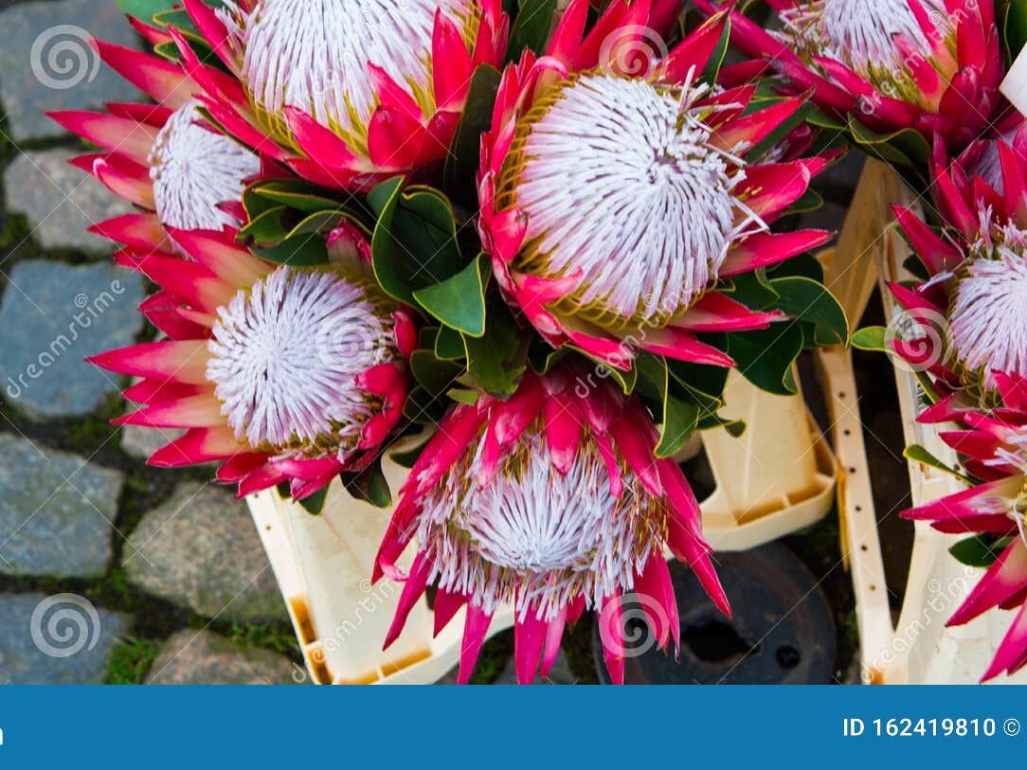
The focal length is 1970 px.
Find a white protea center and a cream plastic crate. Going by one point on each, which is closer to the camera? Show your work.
White protea center: at (625, 196), depth ~ 78.0 cm
Cream plastic crate: at (352, 534), depth ~ 102.2 cm
Compare the depths: 78.0 < 102.2
Closer: white protea center
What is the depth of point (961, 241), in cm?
85.6
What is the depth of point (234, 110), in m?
0.823
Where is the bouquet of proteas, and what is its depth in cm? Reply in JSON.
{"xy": [459, 203], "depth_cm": 83.6}
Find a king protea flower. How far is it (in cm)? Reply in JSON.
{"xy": [633, 191], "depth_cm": 78.0}
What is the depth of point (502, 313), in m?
0.816
